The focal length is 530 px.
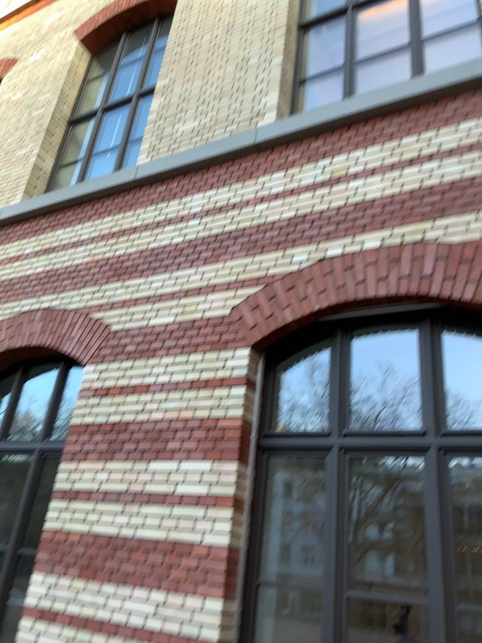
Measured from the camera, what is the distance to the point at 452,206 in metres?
3.40

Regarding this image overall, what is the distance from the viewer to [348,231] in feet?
12.2

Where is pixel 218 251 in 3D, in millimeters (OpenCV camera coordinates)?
(-173, -509, 4270)

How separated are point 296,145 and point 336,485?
2.64 m

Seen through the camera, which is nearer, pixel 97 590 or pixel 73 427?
pixel 97 590

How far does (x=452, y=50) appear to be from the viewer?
14.2ft

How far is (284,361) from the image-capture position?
3.89 metres

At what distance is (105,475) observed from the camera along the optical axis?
12.4 feet

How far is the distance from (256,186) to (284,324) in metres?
1.33

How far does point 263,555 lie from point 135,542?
82 centimetres

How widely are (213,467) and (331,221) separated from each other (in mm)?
1882

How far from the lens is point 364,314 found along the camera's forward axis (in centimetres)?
356

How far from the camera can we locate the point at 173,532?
333 cm

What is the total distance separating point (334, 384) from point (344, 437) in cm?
37

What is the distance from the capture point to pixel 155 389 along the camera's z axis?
155 inches

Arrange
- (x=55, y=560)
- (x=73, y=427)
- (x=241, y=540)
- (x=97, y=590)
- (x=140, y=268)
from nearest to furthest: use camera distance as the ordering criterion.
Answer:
1. (x=241, y=540)
2. (x=97, y=590)
3. (x=55, y=560)
4. (x=73, y=427)
5. (x=140, y=268)

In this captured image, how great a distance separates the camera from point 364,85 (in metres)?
4.59

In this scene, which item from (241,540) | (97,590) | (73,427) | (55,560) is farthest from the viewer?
(73,427)

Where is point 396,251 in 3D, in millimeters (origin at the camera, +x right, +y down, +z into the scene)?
(1020, -415, 3475)

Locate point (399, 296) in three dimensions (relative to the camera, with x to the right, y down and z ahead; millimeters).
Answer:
(1018, -118, 3414)

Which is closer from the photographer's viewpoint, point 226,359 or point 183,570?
point 183,570

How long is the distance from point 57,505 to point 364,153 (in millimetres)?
3432
